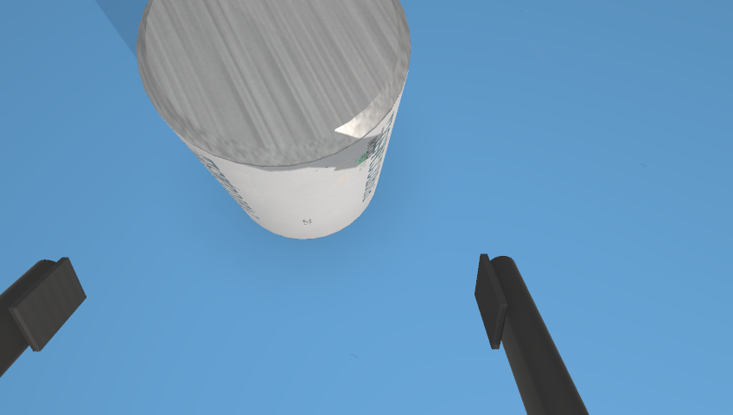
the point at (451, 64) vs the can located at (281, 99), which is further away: The point at (451, 64).
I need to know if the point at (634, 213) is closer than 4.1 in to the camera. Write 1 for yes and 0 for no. 0
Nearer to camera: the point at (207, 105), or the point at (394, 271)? The point at (207, 105).
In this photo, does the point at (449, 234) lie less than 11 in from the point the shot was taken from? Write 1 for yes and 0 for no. 1
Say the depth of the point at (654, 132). 9.3 in.
